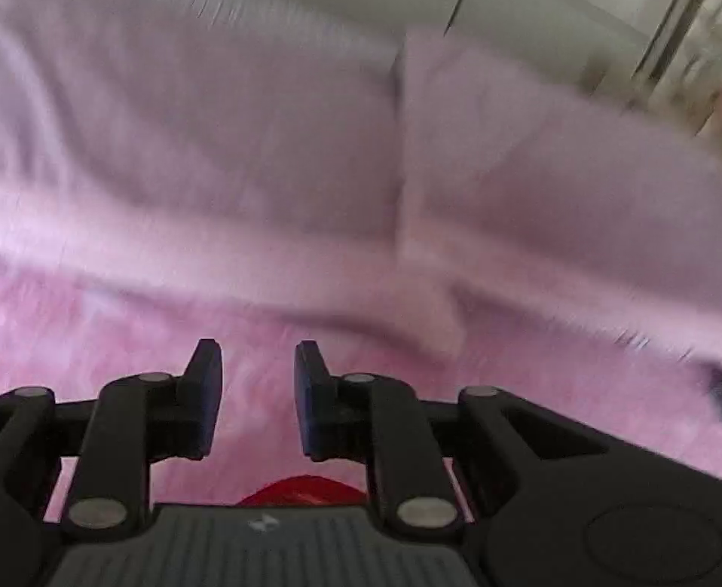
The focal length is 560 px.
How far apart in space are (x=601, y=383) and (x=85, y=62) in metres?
0.830

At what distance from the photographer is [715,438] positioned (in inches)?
32.81

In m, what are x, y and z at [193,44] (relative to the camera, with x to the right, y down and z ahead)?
(-0.209, -0.318, 0.663)

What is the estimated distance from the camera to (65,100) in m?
0.534

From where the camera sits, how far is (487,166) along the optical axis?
0.689 meters

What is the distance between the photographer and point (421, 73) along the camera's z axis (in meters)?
0.769

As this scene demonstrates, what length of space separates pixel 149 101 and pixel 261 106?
135 millimetres

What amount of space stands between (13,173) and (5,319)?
6.06 inches

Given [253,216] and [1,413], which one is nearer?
[1,413]

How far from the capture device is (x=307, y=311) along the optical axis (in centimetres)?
63.4

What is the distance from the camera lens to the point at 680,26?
173.0 cm

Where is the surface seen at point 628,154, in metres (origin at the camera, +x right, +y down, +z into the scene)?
(0.436, -0.207, 0.829)

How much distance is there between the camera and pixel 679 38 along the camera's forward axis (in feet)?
5.686

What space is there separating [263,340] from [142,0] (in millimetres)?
514

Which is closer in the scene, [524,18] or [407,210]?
[407,210]

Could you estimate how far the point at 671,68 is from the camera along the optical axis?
175.5cm

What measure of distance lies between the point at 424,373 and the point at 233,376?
23.5cm

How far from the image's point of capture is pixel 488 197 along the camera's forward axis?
2.228ft

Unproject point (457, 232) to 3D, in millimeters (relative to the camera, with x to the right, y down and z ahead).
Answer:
(112, -69, 659)

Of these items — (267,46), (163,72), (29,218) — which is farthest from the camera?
(267,46)

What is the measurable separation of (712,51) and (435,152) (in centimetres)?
156.9

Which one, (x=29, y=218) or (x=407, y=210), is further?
(x=407, y=210)

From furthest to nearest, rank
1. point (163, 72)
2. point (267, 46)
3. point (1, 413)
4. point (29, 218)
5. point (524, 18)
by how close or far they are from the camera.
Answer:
1. point (524, 18)
2. point (267, 46)
3. point (163, 72)
4. point (29, 218)
5. point (1, 413)
